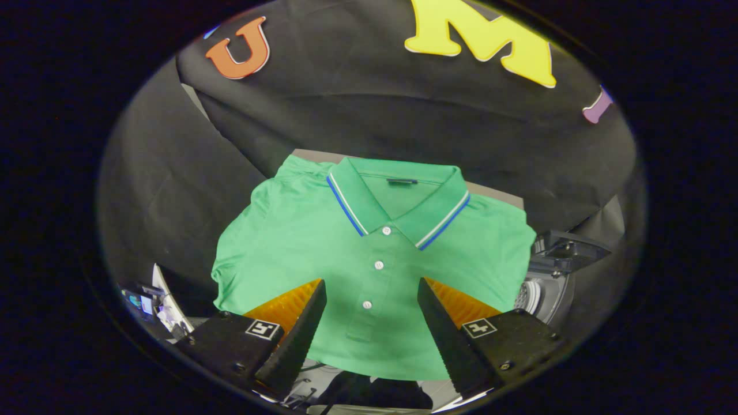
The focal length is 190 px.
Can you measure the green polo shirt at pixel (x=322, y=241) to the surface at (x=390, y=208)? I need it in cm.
8.5
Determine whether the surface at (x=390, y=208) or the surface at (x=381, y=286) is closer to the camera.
surface at (x=381, y=286)
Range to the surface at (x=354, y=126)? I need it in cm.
65.9
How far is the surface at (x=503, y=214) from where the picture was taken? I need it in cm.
19.2
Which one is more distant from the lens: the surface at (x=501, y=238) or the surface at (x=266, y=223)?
surface at (x=266, y=223)
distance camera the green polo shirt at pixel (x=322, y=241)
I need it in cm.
19.4
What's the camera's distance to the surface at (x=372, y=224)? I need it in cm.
19.7
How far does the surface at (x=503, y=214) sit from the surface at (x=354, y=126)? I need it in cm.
65.0
